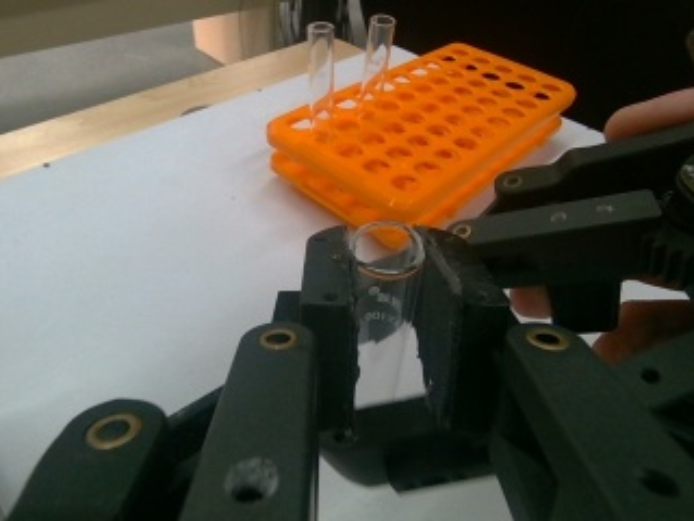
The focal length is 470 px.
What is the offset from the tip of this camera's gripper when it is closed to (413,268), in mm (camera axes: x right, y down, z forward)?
(7, 0, -15)

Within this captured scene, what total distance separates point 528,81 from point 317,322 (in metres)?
0.393

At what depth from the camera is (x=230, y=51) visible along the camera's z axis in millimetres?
1917

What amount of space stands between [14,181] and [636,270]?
37.3cm

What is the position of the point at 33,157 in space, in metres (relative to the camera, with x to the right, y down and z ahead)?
(-0.258, -0.085, 0.378)

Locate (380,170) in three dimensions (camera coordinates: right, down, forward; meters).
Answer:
(0.020, -0.055, 0.290)

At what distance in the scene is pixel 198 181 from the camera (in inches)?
13.43

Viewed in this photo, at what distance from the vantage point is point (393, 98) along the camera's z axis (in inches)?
13.94

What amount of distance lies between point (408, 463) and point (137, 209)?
0.272m

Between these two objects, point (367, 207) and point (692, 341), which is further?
point (367, 207)

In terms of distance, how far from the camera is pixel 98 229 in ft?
0.973

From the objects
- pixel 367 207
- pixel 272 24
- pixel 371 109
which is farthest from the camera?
pixel 272 24

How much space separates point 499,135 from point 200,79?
0.335m

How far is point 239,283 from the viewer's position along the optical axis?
27.5cm

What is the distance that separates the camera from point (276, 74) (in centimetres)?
52.2

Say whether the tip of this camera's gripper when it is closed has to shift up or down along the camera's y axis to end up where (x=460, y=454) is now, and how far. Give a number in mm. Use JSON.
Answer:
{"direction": "down", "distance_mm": 37}

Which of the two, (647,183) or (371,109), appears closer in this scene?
(647,183)

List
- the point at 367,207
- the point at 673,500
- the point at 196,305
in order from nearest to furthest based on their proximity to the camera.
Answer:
the point at 673,500 → the point at 196,305 → the point at 367,207

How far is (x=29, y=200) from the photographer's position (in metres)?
0.309

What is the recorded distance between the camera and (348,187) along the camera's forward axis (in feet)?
0.933

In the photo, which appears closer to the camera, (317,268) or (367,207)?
(317,268)

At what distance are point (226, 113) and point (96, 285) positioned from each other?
21.0 cm

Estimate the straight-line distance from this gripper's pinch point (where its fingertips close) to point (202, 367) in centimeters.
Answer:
15.4

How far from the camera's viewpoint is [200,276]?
0.276 meters

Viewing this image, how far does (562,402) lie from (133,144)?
38.0 cm

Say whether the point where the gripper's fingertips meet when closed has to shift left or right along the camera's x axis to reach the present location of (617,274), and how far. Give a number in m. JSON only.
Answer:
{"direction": "right", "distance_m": 0.058}

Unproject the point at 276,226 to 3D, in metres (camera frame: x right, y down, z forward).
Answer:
(-0.047, -0.022, 0.313)
